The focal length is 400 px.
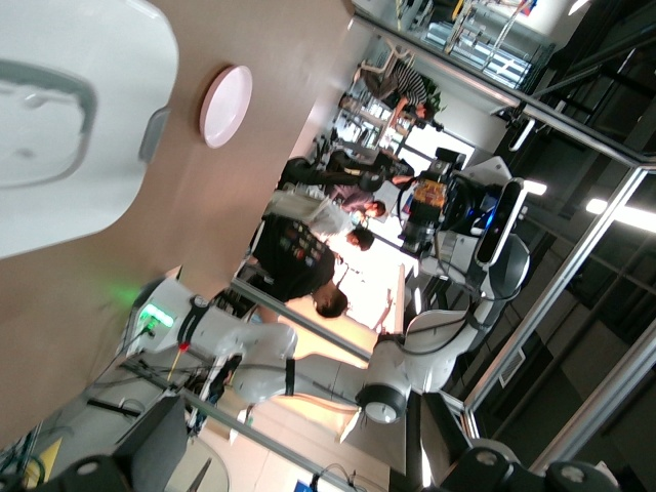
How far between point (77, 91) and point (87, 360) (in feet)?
2.504

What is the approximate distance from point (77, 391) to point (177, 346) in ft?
0.780

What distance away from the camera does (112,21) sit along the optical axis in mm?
319

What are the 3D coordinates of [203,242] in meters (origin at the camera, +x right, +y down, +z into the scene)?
(-0.387, -0.024, 1.202)

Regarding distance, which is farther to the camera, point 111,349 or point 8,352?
point 111,349

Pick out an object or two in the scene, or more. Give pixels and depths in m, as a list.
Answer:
- box (62,123): 0.323 m

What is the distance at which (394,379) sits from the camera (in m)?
0.879

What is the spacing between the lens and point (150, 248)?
35.70 inches

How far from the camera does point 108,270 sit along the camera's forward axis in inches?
30.98

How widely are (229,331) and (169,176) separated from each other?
1.412 ft

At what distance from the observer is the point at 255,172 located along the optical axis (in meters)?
1.330

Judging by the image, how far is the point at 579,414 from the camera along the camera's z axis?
1.092 m

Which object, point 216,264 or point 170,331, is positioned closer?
point 170,331

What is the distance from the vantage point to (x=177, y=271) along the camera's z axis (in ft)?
3.684

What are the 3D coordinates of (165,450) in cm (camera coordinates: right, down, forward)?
(-5.5, 6.7, 13.1)

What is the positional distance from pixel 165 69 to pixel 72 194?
15.7cm

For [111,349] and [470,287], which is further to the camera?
[111,349]

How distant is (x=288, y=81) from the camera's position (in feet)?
3.908
